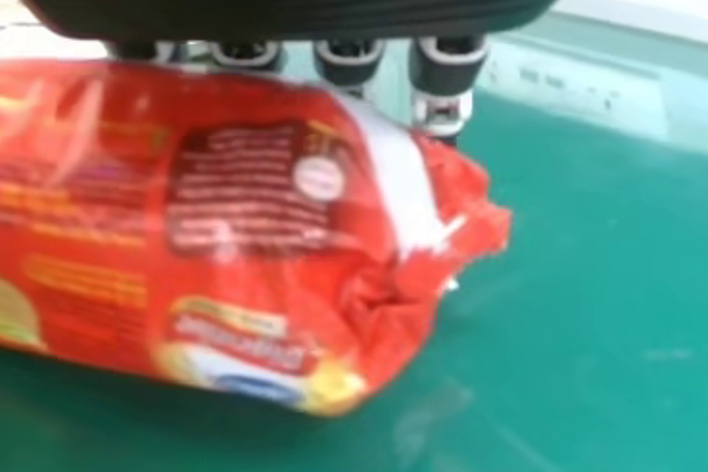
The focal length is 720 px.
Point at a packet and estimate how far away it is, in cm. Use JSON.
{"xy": [131, 219], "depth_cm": 11.4}
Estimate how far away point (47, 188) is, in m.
0.12
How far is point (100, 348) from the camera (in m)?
0.12
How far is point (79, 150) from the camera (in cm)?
12.0
